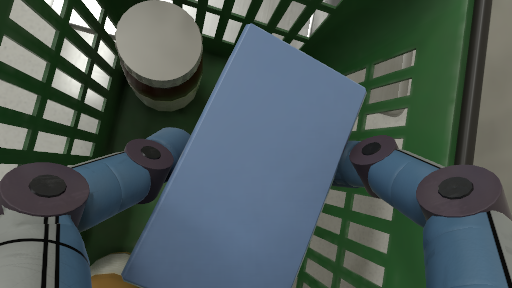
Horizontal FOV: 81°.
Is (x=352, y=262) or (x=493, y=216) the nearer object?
(x=493, y=216)

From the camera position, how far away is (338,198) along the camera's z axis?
1.393ft

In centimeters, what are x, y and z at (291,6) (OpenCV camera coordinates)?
(7.3, -28.2, 61.3)

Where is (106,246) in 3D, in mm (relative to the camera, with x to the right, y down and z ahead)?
(-171, 117, 342)

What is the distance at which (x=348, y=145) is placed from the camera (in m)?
0.111

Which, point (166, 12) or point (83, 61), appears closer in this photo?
point (166, 12)

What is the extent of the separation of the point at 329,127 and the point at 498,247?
0.187ft

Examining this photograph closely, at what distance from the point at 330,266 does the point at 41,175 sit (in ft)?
0.827

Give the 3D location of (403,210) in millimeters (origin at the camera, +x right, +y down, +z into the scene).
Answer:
(42, 19, 84)

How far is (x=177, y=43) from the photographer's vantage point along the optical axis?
0.241 meters

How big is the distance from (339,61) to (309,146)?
251 millimetres

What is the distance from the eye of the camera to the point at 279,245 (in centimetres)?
9.5

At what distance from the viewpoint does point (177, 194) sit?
8.9 cm

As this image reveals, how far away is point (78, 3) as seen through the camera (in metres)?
0.229

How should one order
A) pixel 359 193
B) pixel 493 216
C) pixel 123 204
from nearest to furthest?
pixel 493 216, pixel 123 204, pixel 359 193

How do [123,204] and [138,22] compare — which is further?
[138,22]

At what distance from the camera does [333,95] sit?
105 millimetres

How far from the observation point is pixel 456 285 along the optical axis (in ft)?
0.179

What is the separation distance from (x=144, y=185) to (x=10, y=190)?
0.110ft

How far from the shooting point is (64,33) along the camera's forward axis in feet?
0.718

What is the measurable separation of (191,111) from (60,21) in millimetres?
179

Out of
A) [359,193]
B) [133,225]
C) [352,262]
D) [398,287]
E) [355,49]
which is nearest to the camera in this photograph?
[398,287]
